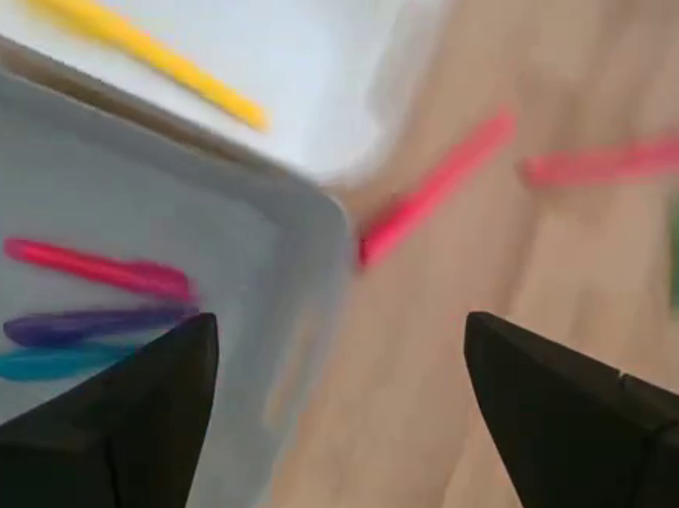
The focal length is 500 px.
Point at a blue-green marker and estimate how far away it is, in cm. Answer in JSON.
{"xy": [52, 363], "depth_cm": 23.5}
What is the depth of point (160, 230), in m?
0.25
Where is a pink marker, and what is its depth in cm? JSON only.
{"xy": [98, 267], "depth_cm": 23.9}
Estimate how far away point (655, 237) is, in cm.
33.1
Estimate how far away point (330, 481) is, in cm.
27.7
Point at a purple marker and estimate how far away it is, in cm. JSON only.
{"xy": [91, 326], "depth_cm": 23.8}
